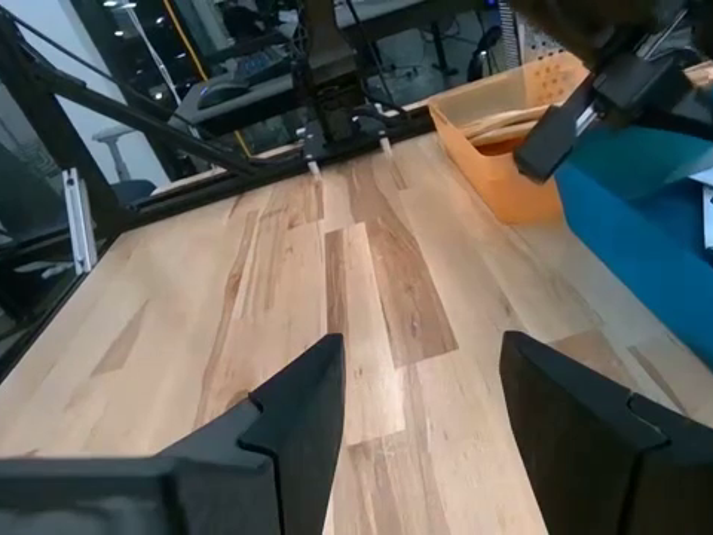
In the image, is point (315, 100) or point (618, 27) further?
point (315, 100)

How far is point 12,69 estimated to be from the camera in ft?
1.993

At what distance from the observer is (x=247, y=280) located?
1.601ft

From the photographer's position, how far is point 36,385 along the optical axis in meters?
0.442

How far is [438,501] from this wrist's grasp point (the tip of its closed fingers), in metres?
0.156

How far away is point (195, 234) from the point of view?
645 millimetres

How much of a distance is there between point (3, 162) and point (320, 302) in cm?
252.7

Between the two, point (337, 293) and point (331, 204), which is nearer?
point (337, 293)

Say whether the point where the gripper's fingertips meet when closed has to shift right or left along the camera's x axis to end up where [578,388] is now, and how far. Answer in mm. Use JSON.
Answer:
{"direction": "right", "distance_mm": 18}

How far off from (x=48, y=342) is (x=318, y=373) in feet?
1.736

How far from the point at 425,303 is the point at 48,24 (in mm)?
3738

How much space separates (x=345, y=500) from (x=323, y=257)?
266mm

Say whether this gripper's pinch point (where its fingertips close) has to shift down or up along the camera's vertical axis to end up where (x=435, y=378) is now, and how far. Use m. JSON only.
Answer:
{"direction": "down", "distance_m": 0.050}

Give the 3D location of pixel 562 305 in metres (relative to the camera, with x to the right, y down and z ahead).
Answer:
(0.138, 0.025, 0.314)

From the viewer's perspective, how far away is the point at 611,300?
0.301m

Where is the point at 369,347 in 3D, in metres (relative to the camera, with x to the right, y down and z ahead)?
(0.010, 0.056, 0.343)

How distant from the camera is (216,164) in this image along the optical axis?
0.721 metres

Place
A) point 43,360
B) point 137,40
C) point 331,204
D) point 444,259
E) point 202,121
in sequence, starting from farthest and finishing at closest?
point 137,40, point 202,121, point 331,204, point 43,360, point 444,259

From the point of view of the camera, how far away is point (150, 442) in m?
0.331

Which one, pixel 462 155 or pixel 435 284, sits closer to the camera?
pixel 435 284

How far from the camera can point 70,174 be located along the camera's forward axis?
2.231 feet

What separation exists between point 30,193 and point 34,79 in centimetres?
212.6

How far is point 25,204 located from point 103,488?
281.9cm

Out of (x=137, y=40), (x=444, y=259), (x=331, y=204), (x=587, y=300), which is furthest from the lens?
(x=137, y=40)

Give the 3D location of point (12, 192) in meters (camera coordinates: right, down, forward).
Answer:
(-1.597, -0.349, 2.325)

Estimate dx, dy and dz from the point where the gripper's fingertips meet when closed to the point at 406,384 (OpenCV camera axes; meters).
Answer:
(0.014, 0.055, 0.192)

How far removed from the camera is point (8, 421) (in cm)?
40.8
